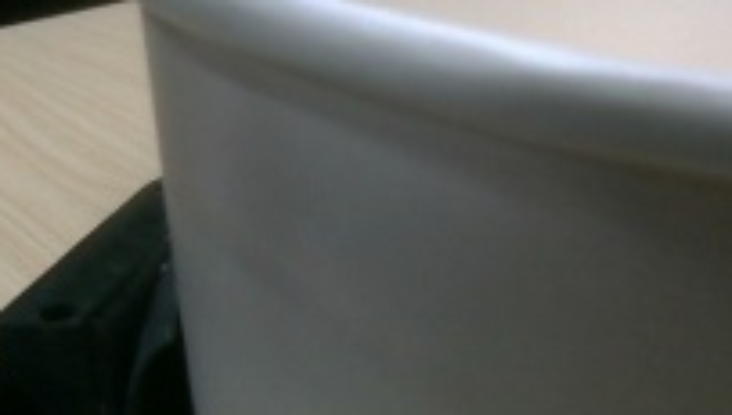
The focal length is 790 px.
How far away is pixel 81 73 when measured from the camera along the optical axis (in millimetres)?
439

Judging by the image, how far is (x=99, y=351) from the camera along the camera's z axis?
6.7 cm

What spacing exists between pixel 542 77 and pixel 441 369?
0.065ft

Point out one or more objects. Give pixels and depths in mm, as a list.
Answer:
- cup [629,254]: 38 mm

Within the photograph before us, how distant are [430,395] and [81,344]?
32 mm

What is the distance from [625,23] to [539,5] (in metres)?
0.011

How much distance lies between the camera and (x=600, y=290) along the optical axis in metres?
0.039

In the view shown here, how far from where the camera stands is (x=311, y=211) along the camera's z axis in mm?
46

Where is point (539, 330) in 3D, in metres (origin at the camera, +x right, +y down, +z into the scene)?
(0.009, 0.007, 0.042)

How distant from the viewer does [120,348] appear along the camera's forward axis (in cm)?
6.9

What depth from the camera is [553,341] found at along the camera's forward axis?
42mm

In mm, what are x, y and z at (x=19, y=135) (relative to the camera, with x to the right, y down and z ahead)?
(-155, -34, 382)

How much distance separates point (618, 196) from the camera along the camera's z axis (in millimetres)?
36

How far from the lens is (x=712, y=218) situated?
3.6 cm
